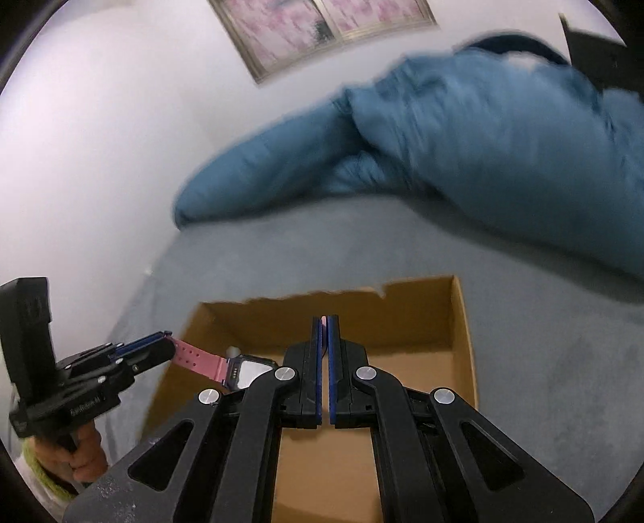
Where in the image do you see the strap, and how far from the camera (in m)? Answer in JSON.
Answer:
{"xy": [197, 355], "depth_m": 0.171}

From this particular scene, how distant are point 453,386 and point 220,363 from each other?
0.223m

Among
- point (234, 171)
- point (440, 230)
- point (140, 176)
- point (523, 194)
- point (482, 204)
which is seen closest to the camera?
point (523, 194)

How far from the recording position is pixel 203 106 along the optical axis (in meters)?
1.588

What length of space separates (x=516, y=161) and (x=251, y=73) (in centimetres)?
194.2

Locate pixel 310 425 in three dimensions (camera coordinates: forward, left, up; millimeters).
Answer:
(65, 6, -50)

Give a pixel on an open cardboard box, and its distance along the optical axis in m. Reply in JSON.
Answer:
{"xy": [462, 322], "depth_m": 0.163}

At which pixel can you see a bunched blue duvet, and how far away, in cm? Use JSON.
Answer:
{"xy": [483, 133], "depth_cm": 21.3}

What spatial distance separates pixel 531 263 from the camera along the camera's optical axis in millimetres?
262

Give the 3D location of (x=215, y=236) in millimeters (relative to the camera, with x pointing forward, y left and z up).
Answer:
(707, 349, 88)

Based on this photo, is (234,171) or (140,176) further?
(140,176)

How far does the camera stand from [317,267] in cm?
43.5

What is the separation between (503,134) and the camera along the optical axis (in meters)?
0.195

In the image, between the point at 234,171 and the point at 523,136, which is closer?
the point at 523,136

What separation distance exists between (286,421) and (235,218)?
0.769 metres

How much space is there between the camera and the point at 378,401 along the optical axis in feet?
0.210

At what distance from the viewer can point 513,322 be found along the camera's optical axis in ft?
0.741

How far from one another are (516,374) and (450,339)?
9.0 centimetres

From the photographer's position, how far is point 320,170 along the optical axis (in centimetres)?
56.9

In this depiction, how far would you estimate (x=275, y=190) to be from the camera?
608 mm

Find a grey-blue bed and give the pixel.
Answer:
(543, 362)
